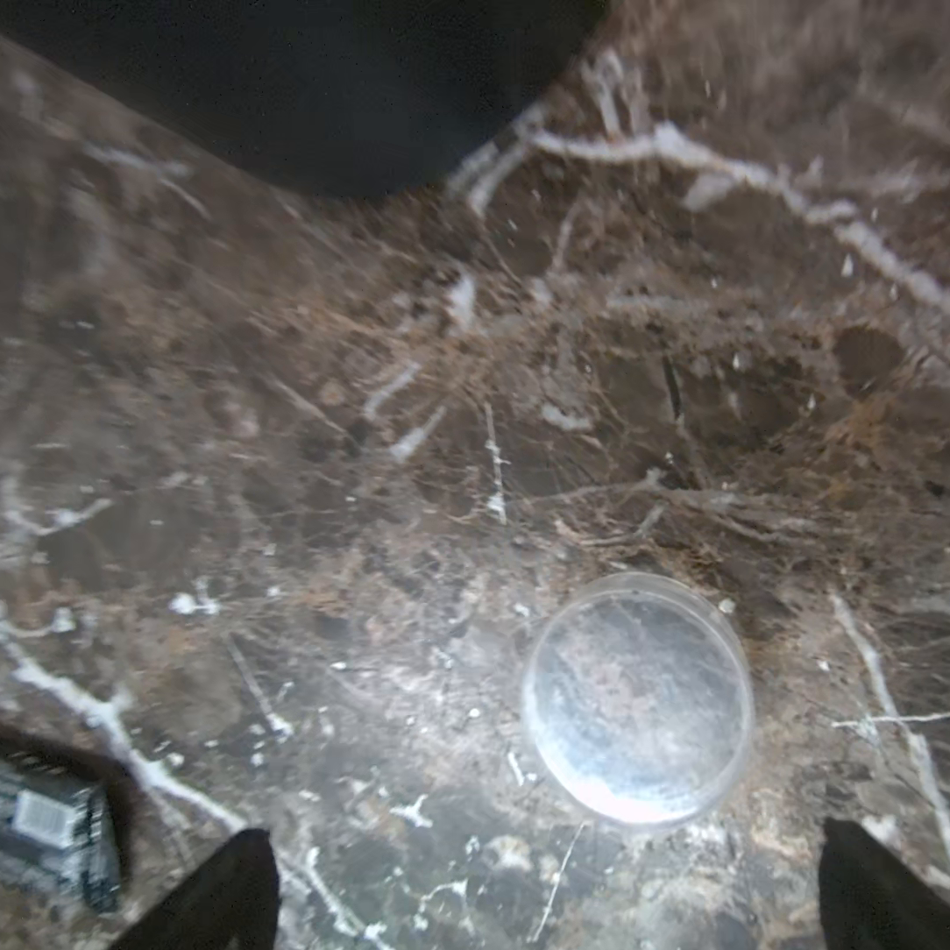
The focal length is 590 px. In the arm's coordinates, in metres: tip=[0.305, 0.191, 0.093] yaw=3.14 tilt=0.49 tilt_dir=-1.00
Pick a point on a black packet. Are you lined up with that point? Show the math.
Black packet: at (32, 816)
Spot straight below the gripper: (627, 688)
Error right in the picture ≈ -0.231 m
Error up in the picture ≈ -0.065 m
Picture right, in the arm's axes = (cos(yaw), sin(yaw)) = (cos(3.14), sin(3.14)) = (-1.000, 0.002)
Picture up, in the arm's axes = (-sin(yaw), cos(yaw)) = (-0.002, -1.000)
Move = error right × picture right + error up × picture up = -0.231 × (-1.000, 0.002) + (-0.065) × (-0.002, -1.000) = (0.231, 0.065) m
Target = tip + move = (0.305, 0.191) + (0.231, 0.065) = (0.536, 0.256) m
Length of the move = √(0.231² + 0.065²) = 0.240 m
Lined up (within 0.02 m)? 0.240 ≥ 0.02, so no
